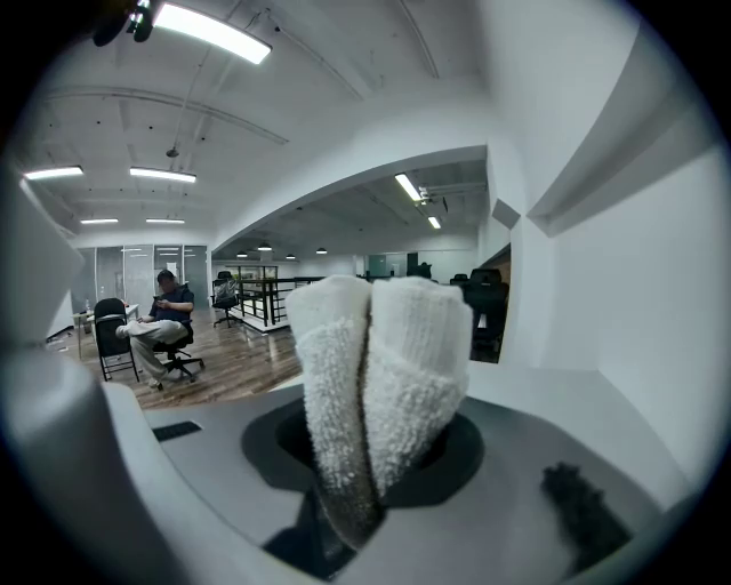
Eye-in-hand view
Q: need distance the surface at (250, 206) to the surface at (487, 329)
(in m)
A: about 4.673 metres
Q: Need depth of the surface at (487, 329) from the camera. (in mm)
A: about 1712 millimetres
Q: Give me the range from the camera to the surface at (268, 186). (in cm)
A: about 261.2 centimetres
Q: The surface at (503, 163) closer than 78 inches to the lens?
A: yes
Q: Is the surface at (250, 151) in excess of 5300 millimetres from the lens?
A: no
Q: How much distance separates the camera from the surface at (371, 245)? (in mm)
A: about 4807 millimetres
